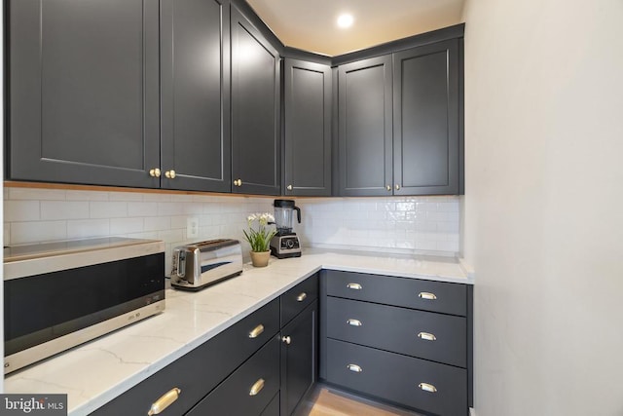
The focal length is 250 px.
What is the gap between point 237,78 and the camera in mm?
1413

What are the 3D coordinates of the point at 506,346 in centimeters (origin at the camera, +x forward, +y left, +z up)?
(85, -66, -47)

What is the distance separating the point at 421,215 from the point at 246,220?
1.47 m

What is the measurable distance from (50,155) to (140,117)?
317 millimetres

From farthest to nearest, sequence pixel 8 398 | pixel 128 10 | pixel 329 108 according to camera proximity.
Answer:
pixel 329 108 → pixel 128 10 → pixel 8 398

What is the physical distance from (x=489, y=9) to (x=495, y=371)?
147 centimetres

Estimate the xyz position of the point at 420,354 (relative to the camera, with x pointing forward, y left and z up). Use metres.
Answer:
(1.58, -0.68, -0.92)

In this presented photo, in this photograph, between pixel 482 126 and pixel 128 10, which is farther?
pixel 482 126

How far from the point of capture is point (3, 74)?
582 millimetres

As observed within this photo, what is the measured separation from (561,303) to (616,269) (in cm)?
18

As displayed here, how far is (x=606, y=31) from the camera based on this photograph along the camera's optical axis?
388 mm

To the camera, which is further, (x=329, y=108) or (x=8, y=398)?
(x=329, y=108)

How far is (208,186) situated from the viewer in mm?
1221

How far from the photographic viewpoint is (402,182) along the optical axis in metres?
1.88

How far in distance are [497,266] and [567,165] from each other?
588 mm

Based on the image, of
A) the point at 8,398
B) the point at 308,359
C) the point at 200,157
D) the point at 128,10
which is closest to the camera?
the point at 8,398

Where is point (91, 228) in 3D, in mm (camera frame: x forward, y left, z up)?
(1073, 933, -87)

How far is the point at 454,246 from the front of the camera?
2068 millimetres

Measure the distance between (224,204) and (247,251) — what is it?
46 centimetres

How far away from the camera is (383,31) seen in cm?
193

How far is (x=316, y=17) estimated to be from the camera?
1752 mm

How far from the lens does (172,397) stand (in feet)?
2.46

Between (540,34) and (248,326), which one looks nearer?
(540,34)
